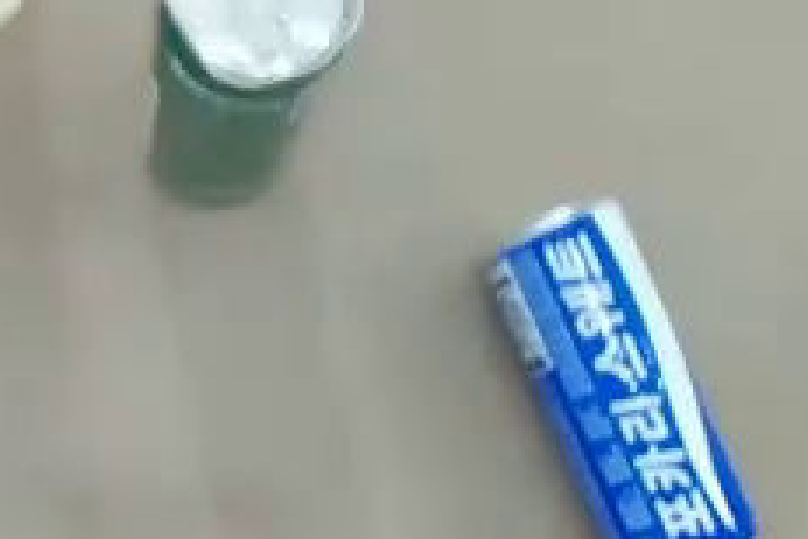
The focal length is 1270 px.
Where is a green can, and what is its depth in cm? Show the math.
Position in the image: (260, 1)
Opposite edges: (160, 52), (335, 62)
Apparent size = √((335 − 160)² + (62 − 52)²) = 175 px
Real size ≈ 4.7 cm
Distance = focal length × real size / apparent size = 1270 × 4.7 / 175 = 34.1 cm
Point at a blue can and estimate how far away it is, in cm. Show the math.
Position in the image: (571, 285)
Opposite edges: (553, 425), (688, 367)
Apparent size = √((688 − 553)² + (425 − 367)²) = 147 px
Real size ≈ 5.0 cm
Distance = focal length × real size / apparent size = 1270 × 5.0 / 147 = 43.2 cm
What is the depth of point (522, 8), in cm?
49.3
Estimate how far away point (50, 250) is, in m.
0.414
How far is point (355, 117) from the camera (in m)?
0.461
